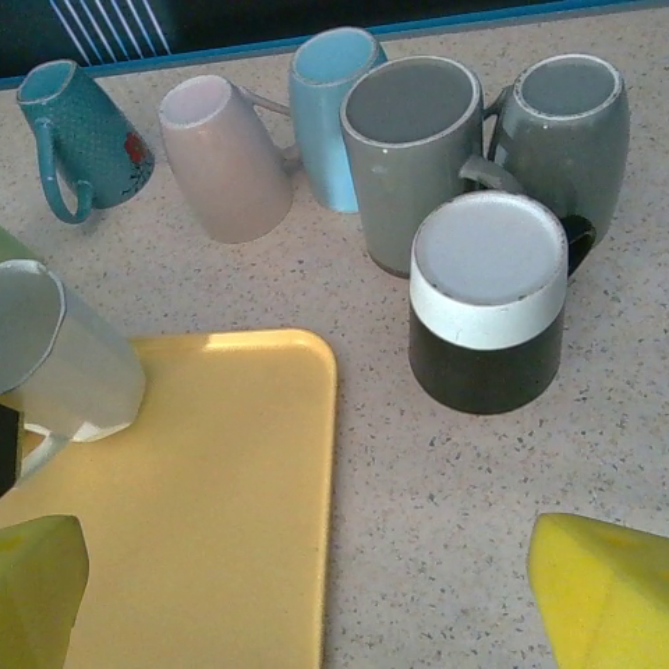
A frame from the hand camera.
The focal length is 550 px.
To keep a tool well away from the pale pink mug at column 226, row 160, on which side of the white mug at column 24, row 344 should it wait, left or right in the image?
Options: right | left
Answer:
left
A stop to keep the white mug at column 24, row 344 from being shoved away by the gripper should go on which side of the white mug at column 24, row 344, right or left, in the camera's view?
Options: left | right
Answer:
left
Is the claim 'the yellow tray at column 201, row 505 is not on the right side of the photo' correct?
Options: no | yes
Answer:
yes
